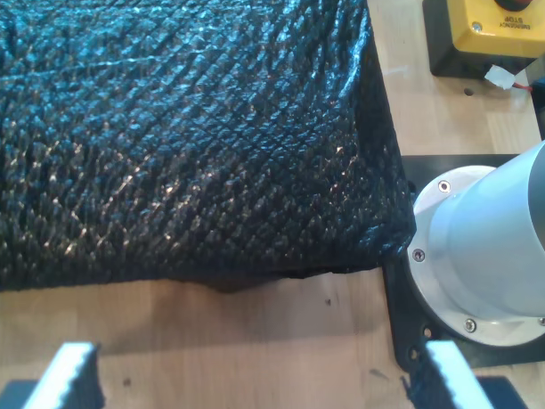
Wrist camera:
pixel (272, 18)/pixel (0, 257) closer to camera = pixel (0, 257)
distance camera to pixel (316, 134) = 0.274 m
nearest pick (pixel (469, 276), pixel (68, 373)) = pixel (68, 373)
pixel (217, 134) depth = 0.264 m
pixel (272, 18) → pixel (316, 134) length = 0.074 m
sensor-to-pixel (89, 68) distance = 0.265 m
